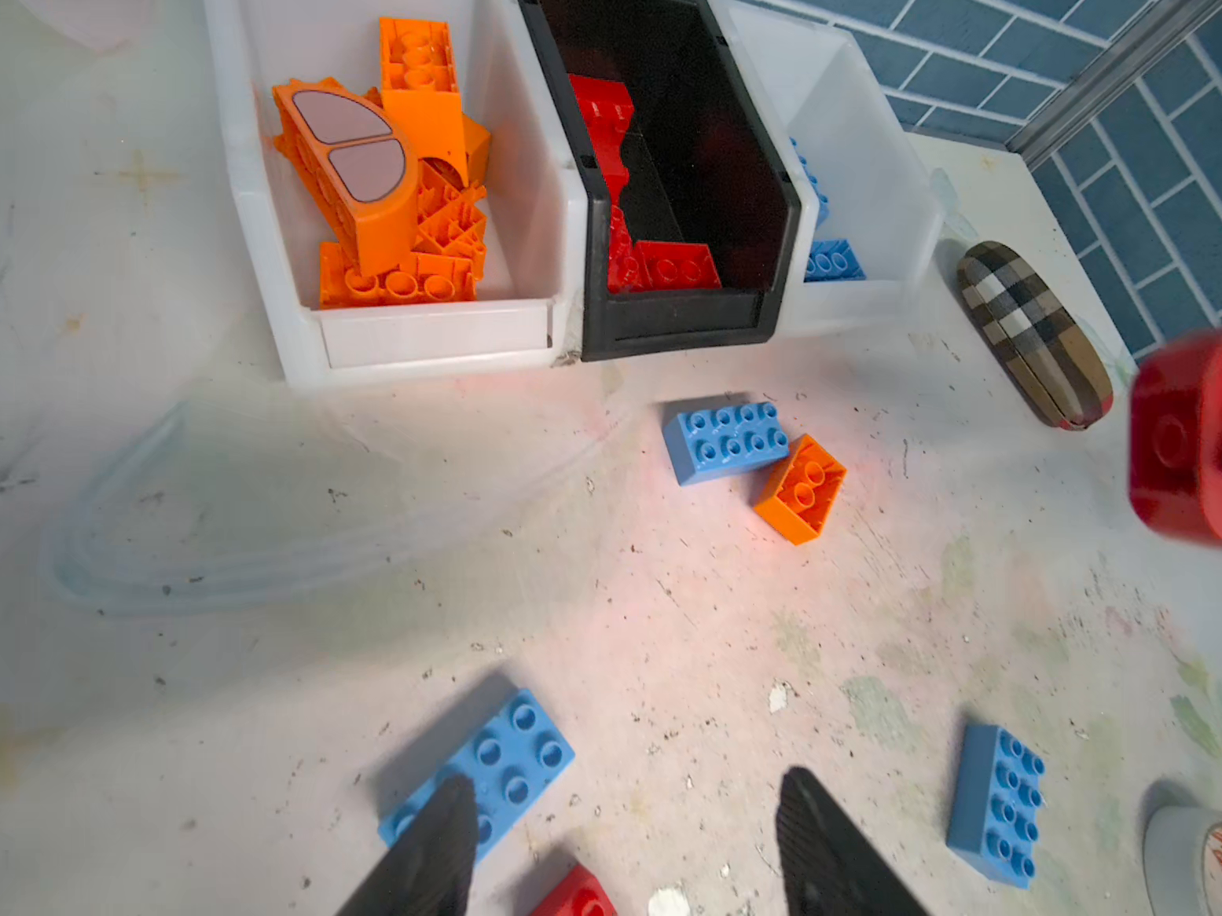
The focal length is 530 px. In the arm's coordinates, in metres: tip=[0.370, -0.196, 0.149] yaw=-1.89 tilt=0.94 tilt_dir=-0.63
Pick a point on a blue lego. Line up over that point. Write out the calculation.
Blue lego: at (515, 756)
Where the gripper would land: (506, 751)
Offset right in the image ~ 0.004 m
Offset up in the image ~ -0.002 m
Image right, in the arm's axes = (cos(yaw), sin(yaw)) = (cos(-1.89), sin(-1.89)) = (-0.314, -0.949)
Image up, in the arm's axes = (-sin(yaw), cos(yaw)) = (0.949, -0.314)
Move = offset right * image right + offset up * image up = 0.004 * (-0.314, -0.949) + (-0.002) * (0.949, -0.314) = (-0.003, -0.003) m
Goal = tip + move = (0.370, -0.196) + (-0.003, -0.003) = (0.367, -0.199) m
Length of the move = sqrt((-0.003)**2 + (-0.003)**2) = 0.004 m
Already lined up (within 0.02 m)? 0.004 < 0.02, so yes
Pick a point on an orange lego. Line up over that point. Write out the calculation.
Orange lego: at (798, 498)
Where the gripper would land: (506, 751)
Offset right in the image ~ 0.151 m
Offset up in the image ~ 0.114 m
Image right, in the arm's axes = (cos(yaw), sin(yaw)) = (cos(-1.89), sin(-1.89)) = (-0.314, -0.949)
Image up, in the arm's axes = (-sin(yaw), cos(yaw)) = (0.949, -0.314)
Move = offset right * image right + offset up * image up = 0.151 * (-0.314, -0.949) + 0.114 * (0.949, -0.314) = (0.061, -0.179) m
Goal = tip + move = (0.370, -0.196) + (0.061, -0.179) = (0.431, -0.375) m
Length of the move = sqrt(0.061**2 + (-0.179)**2) = 0.189 m
Already lined up (within 0.02 m)? 0.189 >= 0.02, so no
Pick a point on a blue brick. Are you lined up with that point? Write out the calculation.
Blue brick: at (719, 442)
Where the gripper would land: (506, 751)
Offset right in the image ~ 0.099 m
Offset up in the image ~ 0.134 m
Image right, in the arm's axes = (cos(yaw), sin(yaw)) = (cos(-1.89), sin(-1.89)) = (-0.314, -0.949)
Image up, in the arm's axes = (-sin(yaw), cos(yaw)) = (0.949, -0.314)
Move = offset right * image right + offset up * image up = 0.099 * (-0.314, -0.949) + 0.134 * (0.949, -0.314) = (0.096, -0.136) m
Goal = tip + move = (0.370, -0.196) + (0.096, -0.136) = (0.466, -0.332) m
Length of the move = sqrt(0.096**2 + (-0.136)**2) = 0.166 m
Lined up (within 0.02 m)? 0.166 >= 0.02, so no
